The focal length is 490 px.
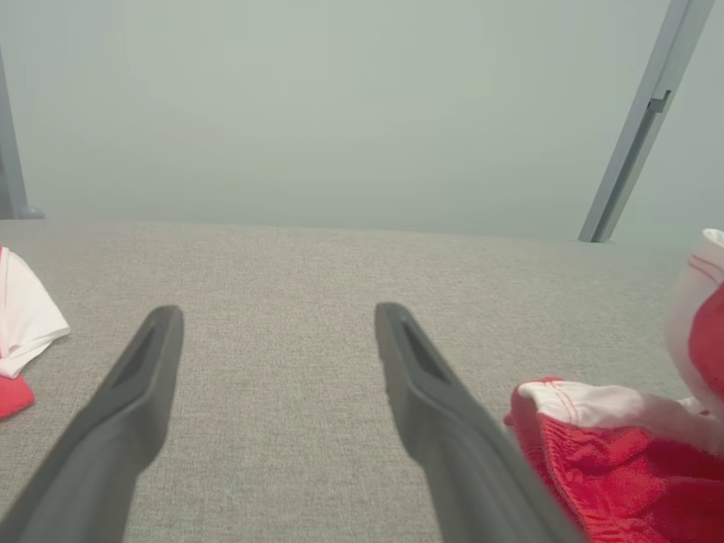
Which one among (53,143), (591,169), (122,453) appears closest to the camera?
(122,453)

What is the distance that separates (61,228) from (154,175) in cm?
34.1

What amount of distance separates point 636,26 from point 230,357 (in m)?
0.803

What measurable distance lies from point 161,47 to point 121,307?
0.502 m

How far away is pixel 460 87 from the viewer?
2.546 feet

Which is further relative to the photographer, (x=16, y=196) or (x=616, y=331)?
(x=16, y=196)

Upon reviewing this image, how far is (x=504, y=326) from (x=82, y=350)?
0.955ft

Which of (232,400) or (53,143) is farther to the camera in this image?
(53,143)

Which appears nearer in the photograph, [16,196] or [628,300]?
[628,300]

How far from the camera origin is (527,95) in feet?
2.634

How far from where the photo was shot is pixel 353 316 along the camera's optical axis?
0.357m

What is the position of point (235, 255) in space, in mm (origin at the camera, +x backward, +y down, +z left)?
(-424, -14, 112)

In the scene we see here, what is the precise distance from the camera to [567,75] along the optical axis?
2.618 ft

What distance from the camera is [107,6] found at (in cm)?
62.9

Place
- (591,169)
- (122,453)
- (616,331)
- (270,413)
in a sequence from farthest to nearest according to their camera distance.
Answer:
(591,169)
(616,331)
(270,413)
(122,453)

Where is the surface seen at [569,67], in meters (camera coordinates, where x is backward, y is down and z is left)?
(-0.792, -0.309, -0.310)

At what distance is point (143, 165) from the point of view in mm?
743

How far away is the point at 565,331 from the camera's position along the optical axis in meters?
0.382

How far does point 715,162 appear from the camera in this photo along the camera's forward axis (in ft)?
3.029

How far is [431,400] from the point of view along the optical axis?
8.1cm

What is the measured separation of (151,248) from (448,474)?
40.2 cm

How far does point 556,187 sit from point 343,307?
0.651m

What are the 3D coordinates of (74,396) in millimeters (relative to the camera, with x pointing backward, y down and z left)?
(-248, 70, 159)
